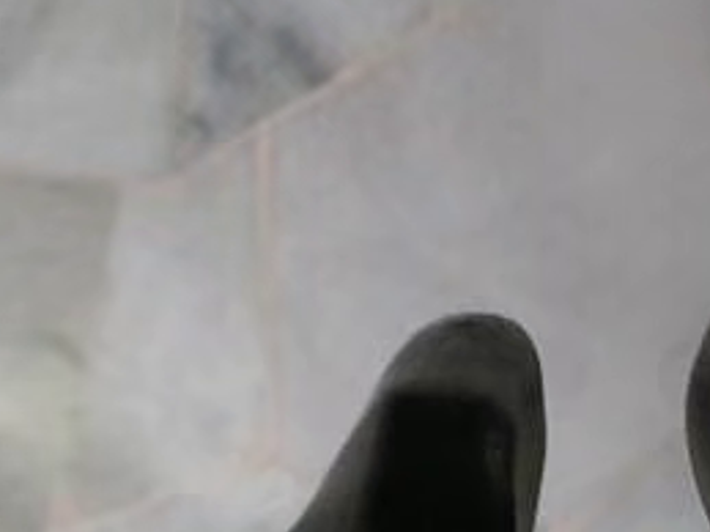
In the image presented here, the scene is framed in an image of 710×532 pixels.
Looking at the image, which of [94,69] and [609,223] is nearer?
[609,223]

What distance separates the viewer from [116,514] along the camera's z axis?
752 millimetres

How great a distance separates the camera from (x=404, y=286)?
0.693 meters

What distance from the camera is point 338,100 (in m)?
0.702

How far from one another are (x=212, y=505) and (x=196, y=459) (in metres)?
0.032

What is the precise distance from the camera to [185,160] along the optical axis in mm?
731

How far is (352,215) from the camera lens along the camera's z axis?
70.1cm

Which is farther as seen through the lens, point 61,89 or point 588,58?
point 61,89

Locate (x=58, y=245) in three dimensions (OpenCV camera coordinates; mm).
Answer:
(-188, -13, 759)

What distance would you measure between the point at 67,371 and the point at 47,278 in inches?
2.43

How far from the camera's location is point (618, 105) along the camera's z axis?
25.76 inches

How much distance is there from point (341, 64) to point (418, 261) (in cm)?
13.1

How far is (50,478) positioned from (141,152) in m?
0.222

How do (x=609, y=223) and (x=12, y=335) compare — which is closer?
(x=609, y=223)

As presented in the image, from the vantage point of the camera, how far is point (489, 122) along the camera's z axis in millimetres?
676

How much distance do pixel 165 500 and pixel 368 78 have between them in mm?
299

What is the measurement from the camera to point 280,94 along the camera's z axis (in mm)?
713

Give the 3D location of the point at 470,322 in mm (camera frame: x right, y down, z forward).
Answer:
(9, 4, 89)

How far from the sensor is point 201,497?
2.409 ft

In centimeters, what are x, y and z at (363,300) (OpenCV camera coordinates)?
(0.7, 2.1, 70.0)

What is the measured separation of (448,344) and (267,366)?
641 millimetres
